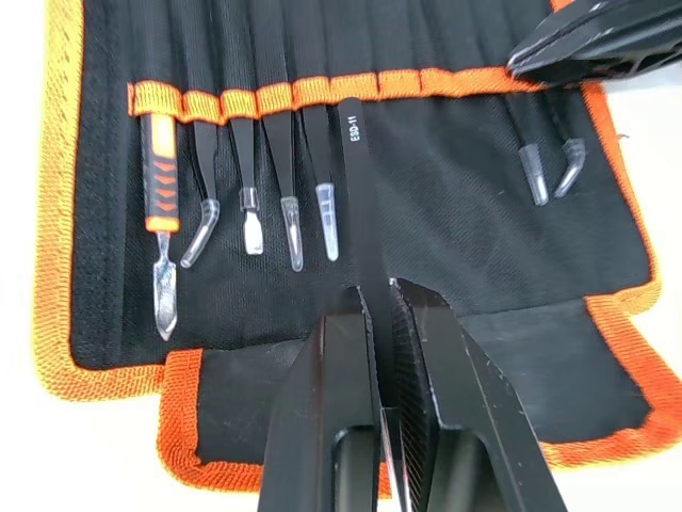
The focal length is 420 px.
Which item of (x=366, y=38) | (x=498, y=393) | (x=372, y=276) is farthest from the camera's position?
(x=366, y=38)

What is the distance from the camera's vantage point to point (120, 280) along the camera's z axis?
0.14m

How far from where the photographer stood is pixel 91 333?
13.4 cm

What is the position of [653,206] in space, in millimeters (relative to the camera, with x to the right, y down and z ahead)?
(124, -19, 164)

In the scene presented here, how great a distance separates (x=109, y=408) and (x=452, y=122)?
161mm

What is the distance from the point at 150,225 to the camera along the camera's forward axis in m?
0.14

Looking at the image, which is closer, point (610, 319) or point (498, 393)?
point (498, 393)

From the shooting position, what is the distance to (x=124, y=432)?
0.14 metres

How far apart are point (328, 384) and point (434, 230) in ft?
0.34

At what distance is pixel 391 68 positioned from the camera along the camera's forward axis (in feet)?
0.55

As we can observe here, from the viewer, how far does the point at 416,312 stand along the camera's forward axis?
0.08m

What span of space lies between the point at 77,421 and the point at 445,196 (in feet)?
0.49

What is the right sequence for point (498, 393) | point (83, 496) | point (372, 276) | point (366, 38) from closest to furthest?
point (498, 393) → point (372, 276) → point (83, 496) → point (366, 38)

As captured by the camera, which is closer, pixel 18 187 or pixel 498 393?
pixel 498 393

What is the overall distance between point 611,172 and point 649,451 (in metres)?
0.10

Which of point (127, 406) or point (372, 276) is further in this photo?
point (127, 406)

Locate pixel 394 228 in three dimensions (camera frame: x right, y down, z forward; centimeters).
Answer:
(2.0, -0.9, 15.4)

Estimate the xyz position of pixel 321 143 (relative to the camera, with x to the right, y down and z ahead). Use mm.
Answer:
(-7, -42, 159)

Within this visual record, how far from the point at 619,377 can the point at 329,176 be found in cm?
12.3

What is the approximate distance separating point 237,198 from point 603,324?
140 millimetres

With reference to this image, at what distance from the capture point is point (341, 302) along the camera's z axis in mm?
84

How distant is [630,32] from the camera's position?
15.3 cm

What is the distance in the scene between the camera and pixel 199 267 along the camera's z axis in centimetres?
14.7
